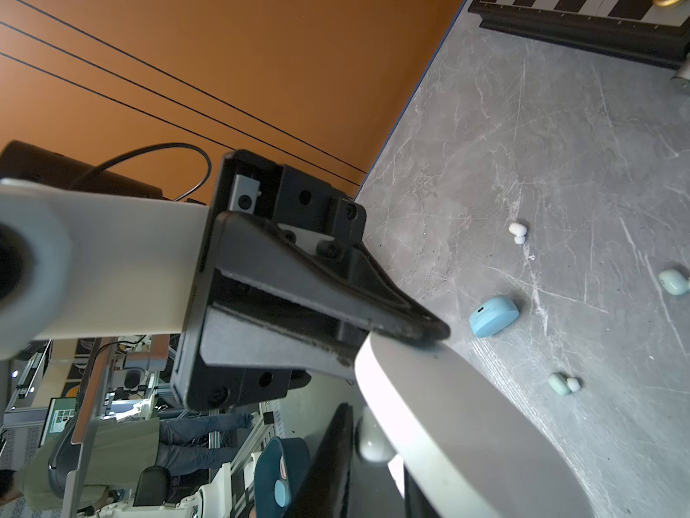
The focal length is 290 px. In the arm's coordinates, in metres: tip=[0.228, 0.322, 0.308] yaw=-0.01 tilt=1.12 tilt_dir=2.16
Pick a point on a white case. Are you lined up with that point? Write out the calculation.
White case: at (456, 430)
Where the gripper would land, going straight down: (607, 384)
Error right in the picture ≈ 0.040 m, ignoring height (the point only appears left of the landing spot because of the viewpoint)
Error up in the picture ≈ 0.002 m
Picture right, in the arm's axes = (cos(yaw), sin(yaw)) = (cos(-0.01), sin(-0.01)) = (1.000, -0.010)
Picture up, in the arm's axes = (-sin(yaw), cos(yaw)) = (0.010, 1.000)
Move = error right · picture right + error up · picture up = 0.040 · (1.000, -0.010) + 0.002 · (0.010, 1.000) = (0.040, 0.002) m
Target = tip + move = (0.228, 0.322) + (0.040, 0.002) = (0.268, 0.324) m
Distance to move = √(0.040² + 0.002²) = 0.040 m
Lined up (within 0.02 m)? 0.040 ≥ 0.02, so no
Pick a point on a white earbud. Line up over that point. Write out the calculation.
White earbud: at (373, 442)
Where the gripper would land, going straight down: (607, 384)
Error right in the picture ≈ 0.007 m, ignoring height (the point only appears left of the landing spot because of the viewpoint)
Error up in the picture ≈ -0.005 m
Picture right, in the arm's axes = (cos(yaw), sin(yaw)) = (cos(-0.01), sin(-0.01)) = (1.000, -0.010)
Picture up, in the arm's axes = (-sin(yaw), cos(yaw)) = (0.010, 1.000)
Move = error right · picture right + error up · picture up = 0.007 · (1.000, -0.010) + (-0.005) · (0.010, 1.000) = (0.007, -0.005) m
Target = tip + move = (0.228, 0.322) + (0.007, -0.005) = (0.235, 0.317) m
Distance to move = √(0.007² + (-0.005)²) = 0.009 m
Lined up before the move (within 0.02 m)? 0.009 < 0.02, so yes
